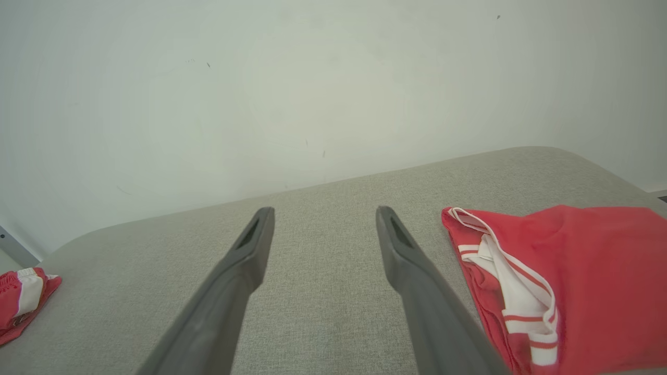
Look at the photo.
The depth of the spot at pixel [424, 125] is 54.7 cm.
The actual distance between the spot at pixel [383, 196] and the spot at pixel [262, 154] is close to 33.7 cm.
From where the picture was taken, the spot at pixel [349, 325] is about 22.2 cm away.
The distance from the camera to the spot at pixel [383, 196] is 37.5 cm.
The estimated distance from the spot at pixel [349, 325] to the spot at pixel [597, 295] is 18.2 cm.
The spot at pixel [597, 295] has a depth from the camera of 16.6 cm.
